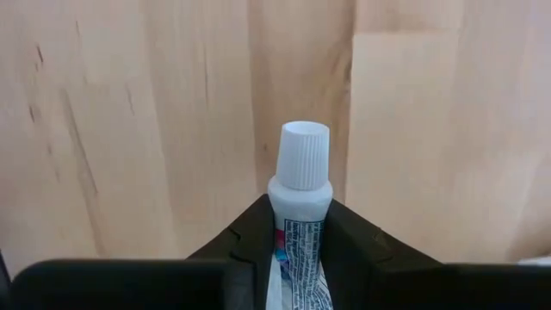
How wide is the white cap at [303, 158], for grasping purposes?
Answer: 16mm
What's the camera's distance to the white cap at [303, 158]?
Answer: 86mm
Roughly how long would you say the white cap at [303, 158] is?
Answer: 22mm
